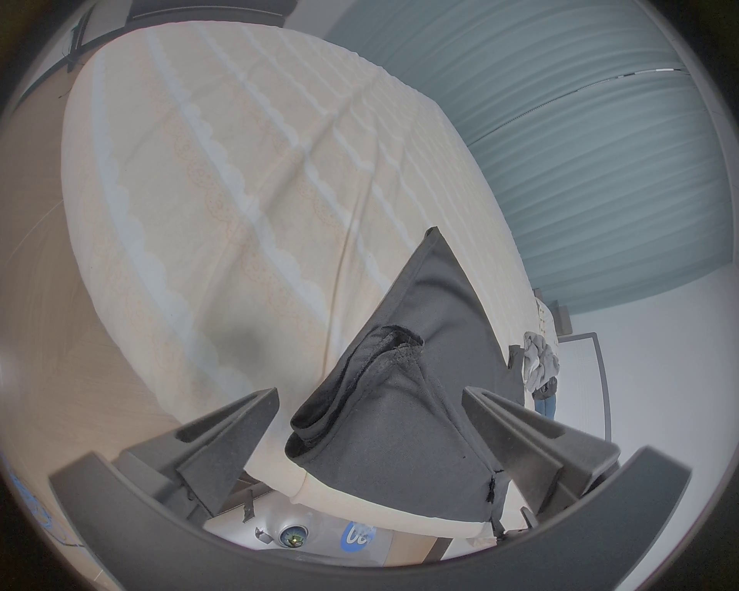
Query: Can you estimate how far point (x=513, y=156) is from point (x=465, y=308)? I need it in millimetres.
Result: 1515 millimeters
Query: Along the viewing direction, how far away is point (x=432, y=323)? I need it in millimetres.
Result: 220 millimeters
Query: depth of point (x=499, y=417)
I need it in millimetres.
Result: 63 millimeters
Query: Tell me the distance from the viewpoint to point (x=273, y=223). I need it in millimetres.
Result: 130 millimeters
Query: depth of point (x=465, y=308)
I need it in millimetres.
Result: 282 millimeters
Query: Could you figure out which of point (x=513, y=156) and point (x=273, y=258) is farther away?
Result: point (x=513, y=156)
Query: I'm wondering how far point (x=273, y=223) is from point (x=432, y=323). I need it in millimetres.
Result: 186 millimeters
